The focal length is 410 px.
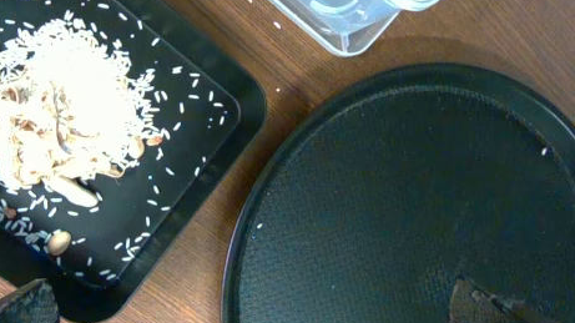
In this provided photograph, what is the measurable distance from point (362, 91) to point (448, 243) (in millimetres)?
151

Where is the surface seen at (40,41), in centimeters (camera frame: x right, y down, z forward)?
(-16.7, -8.1, 25.9)

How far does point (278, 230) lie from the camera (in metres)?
0.307

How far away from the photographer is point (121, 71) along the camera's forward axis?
0.275m

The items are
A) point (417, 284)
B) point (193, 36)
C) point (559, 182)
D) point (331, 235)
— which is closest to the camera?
point (193, 36)

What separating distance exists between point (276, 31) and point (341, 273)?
0.641ft

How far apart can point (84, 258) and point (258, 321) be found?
5.27 inches

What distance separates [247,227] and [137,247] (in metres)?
0.079

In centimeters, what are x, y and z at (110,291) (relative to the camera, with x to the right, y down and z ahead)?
(-12.3, 9.0, 27.2)

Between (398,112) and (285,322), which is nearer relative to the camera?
(285,322)

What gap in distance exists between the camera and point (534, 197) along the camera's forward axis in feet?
1.246

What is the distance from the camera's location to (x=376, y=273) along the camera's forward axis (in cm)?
33.3

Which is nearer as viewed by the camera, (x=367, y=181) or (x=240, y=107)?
(x=240, y=107)

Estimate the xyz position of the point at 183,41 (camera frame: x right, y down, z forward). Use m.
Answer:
(-0.072, -0.083, 0.276)

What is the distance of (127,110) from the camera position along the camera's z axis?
27.7cm

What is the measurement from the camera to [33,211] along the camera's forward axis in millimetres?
261

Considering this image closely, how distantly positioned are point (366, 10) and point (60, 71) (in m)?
0.209

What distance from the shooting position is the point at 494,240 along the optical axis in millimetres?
368

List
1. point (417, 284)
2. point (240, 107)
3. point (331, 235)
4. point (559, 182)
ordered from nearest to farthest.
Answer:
point (240, 107), point (331, 235), point (417, 284), point (559, 182)

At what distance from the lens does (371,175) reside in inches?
13.03

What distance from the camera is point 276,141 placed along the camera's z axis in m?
0.313

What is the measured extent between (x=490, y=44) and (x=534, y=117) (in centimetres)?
7.5
